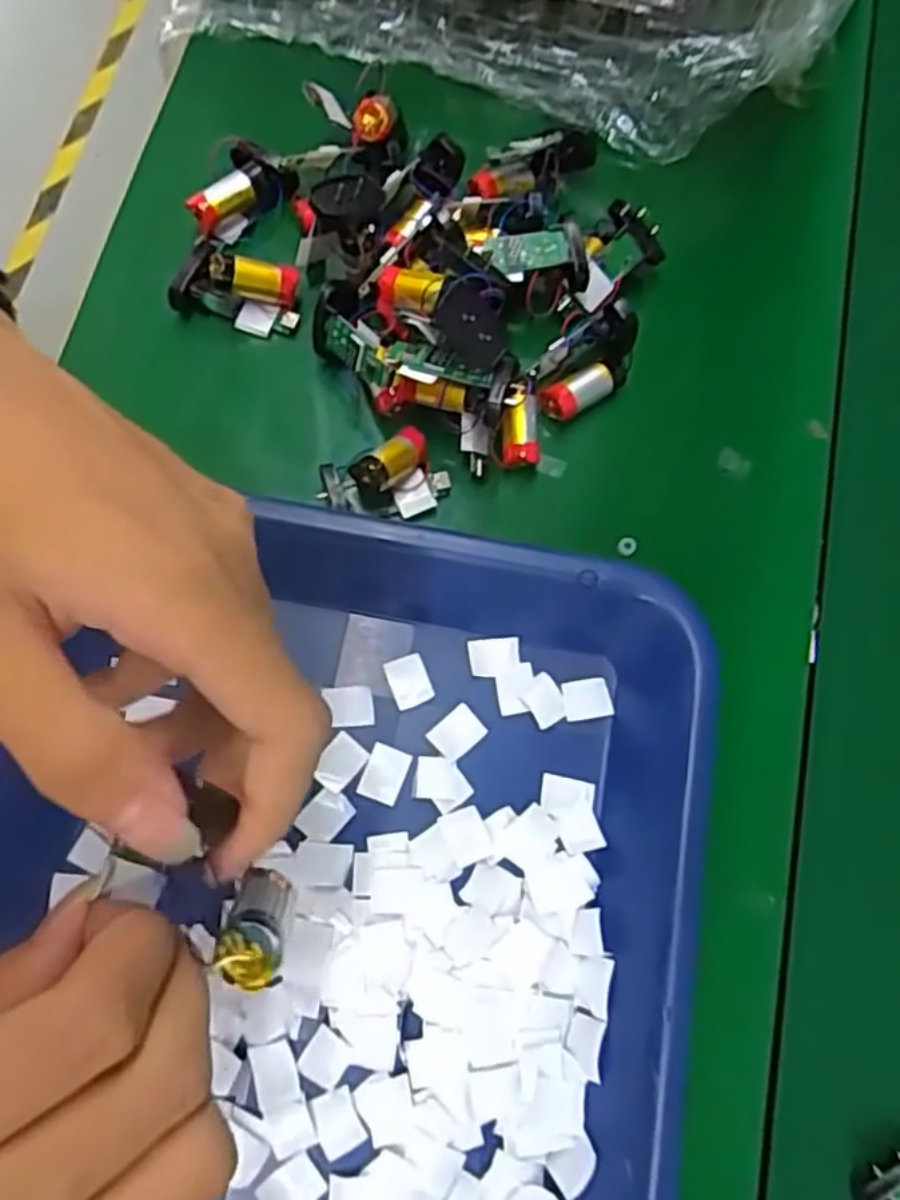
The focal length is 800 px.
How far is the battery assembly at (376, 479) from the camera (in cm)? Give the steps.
Opposite edges: (319, 476), (450, 477)
True span ≈ 5.3 cm
Span in the image = sqrt((450 - 319)^2 + (477 - 476)^2) = 131 px
Distance from the camera = focal length * true span / span in the image = 800 * 5.3 / 131 = 32.4 cm
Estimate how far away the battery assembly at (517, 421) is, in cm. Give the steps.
Opposite edges: (514, 384), (518, 469)
True span ≈ 3.5 cm
Span in the image = sqrt((518 - 514)^2 + (469 - 384)^2) = 85 px
Distance from the camera = focal length * true span / span in the image = 800 * 3.5 / 85 = 32.9 cm
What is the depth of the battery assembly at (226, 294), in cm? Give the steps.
Opposite edges: (168, 287), (299, 320)
True span ≈ 5.9 cm
Span in the image = sqrt((299 - 168)^2 + (320 - 287)^2) = 135 px
Distance from the camera = focal length * true span / span in the image = 800 * 5.9 / 135 = 35.0 cm
